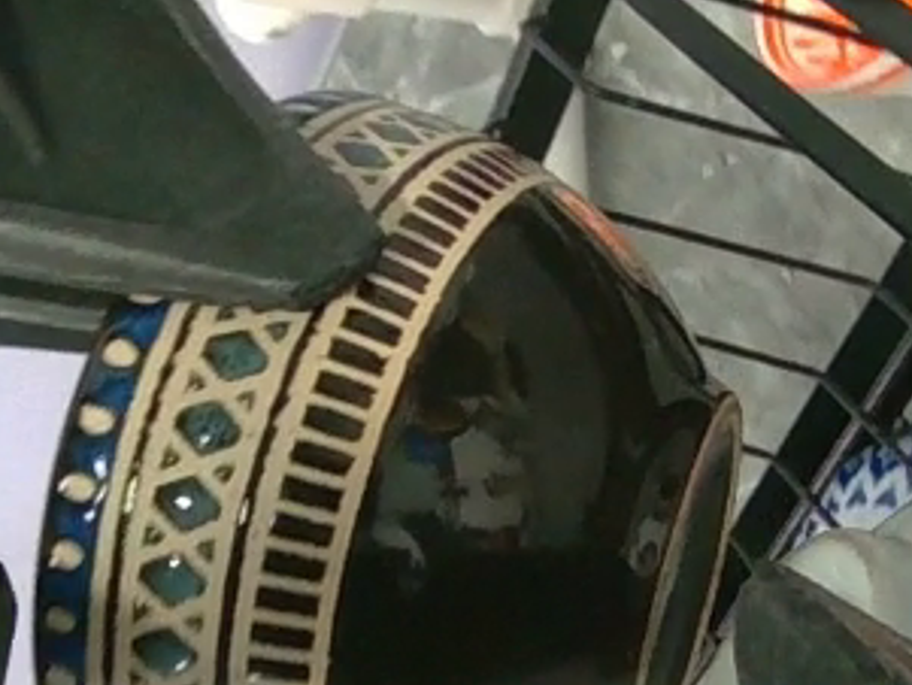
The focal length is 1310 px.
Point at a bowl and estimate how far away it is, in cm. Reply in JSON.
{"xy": [392, 492], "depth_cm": 13.3}
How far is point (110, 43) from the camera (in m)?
0.144
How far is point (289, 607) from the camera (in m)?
0.133
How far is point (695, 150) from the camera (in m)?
0.555
